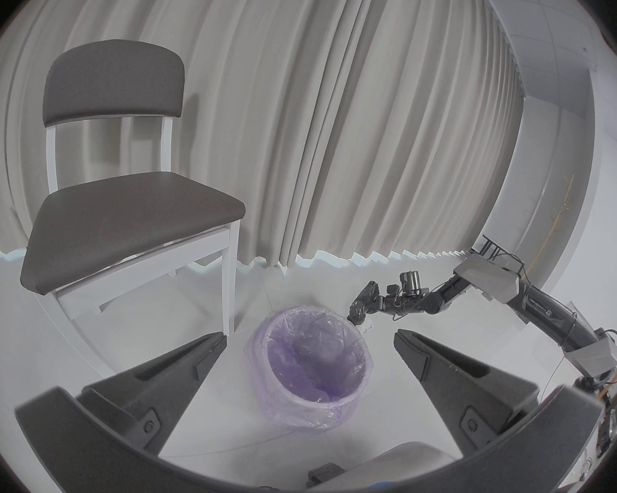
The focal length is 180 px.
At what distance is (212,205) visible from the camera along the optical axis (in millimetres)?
297

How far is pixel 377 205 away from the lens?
1.026 metres

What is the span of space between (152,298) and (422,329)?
3.957 feet

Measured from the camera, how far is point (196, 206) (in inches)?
10.94

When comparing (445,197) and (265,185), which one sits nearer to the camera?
(265,185)

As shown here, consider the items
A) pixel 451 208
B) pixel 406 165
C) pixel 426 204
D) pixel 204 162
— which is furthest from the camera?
pixel 451 208

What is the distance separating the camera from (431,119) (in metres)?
0.849

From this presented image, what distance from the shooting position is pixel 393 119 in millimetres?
729

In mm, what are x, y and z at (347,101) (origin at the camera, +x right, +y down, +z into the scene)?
(171, -622, 645)

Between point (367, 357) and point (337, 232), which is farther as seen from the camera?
point (337, 232)

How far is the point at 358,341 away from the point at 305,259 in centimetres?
69.4

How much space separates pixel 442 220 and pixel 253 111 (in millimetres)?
1705

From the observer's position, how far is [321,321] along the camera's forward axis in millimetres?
439

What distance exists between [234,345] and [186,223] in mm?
446

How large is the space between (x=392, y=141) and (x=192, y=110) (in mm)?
871

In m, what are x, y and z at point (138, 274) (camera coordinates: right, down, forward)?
(-0.247, 0.042, 0.203)

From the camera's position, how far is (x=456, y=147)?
103.2cm

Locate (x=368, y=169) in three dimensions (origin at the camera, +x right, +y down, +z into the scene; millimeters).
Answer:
(306, -395, 868)

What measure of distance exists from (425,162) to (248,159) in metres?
1.036

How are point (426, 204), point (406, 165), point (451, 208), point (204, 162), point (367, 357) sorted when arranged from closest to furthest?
point (367, 357) < point (204, 162) < point (406, 165) < point (426, 204) < point (451, 208)

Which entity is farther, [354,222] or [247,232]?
[354,222]

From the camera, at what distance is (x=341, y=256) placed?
110.3 cm

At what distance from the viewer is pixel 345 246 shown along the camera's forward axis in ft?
3.500
